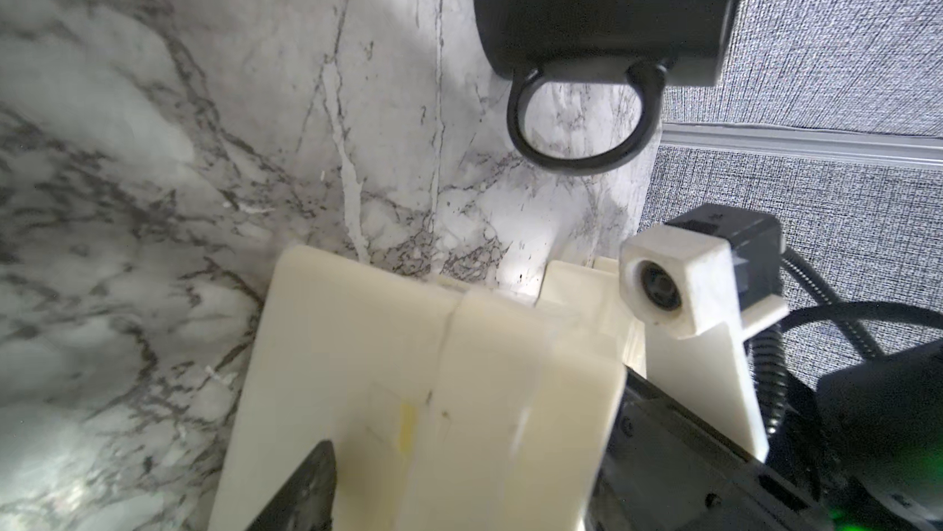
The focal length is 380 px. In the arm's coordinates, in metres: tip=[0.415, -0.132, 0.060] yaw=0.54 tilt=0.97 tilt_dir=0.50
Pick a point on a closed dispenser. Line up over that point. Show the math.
Closed dispenser: at (423, 399)
Where the gripper would land: (311, 366)
Error right in the image ≈ -0.005 m, ignoring height (the point only appears right of the landing spot because of the viewpoint)
Error up in the image ≈ 0.021 m, ignoring height (the point only appears below the landing spot because of the viewpoint)
Image right, in the arm's axes = (cos(yaw), sin(yaw)) = (cos(0.54), sin(0.54)) = (0.858, 0.514)
Image up, in the arm's axes = (-sin(yaw), cos(yaw)) = (-0.514, 0.858)
Move = error right × image right + error up × image up = -0.005 × (0.858, 0.514) + 0.021 × (-0.514, 0.858) = (-0.015, 0.015) m
Target = tip + move = (0.415, -0.132) + (-0.015, 0.015) = (0.400, -0.117) m
Length of the move = √((-0.015)² + 0.015²) = 0.021 m
Lined up before the move (within 0.02 m)? 0.021 ≥ 0.02, so no
